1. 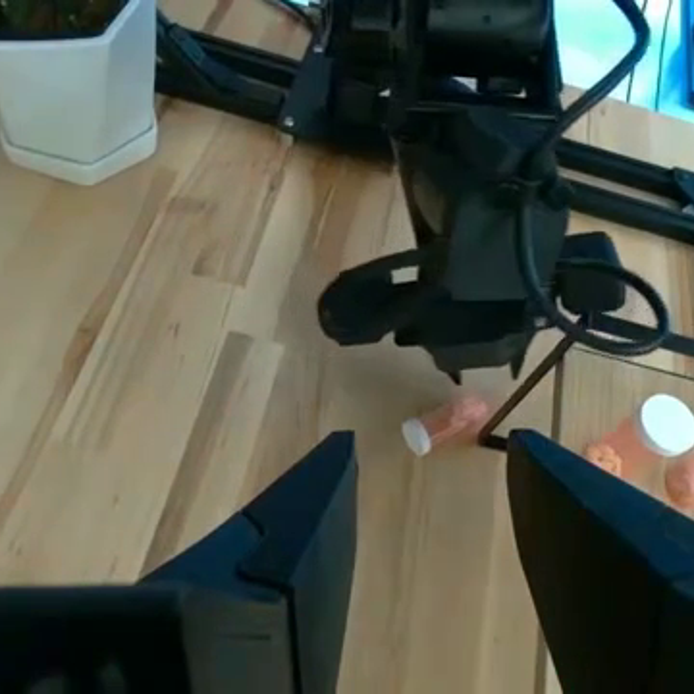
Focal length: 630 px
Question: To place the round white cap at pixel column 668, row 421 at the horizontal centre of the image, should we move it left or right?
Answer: left

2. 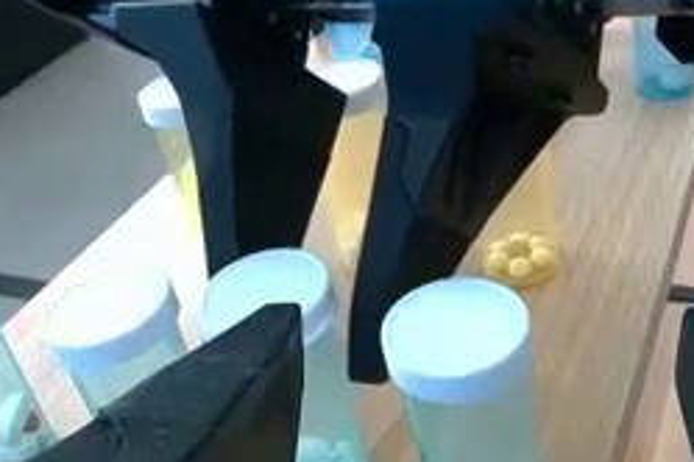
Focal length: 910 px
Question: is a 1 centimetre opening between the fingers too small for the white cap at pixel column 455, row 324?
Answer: yes

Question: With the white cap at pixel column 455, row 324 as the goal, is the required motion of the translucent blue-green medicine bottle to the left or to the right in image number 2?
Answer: right

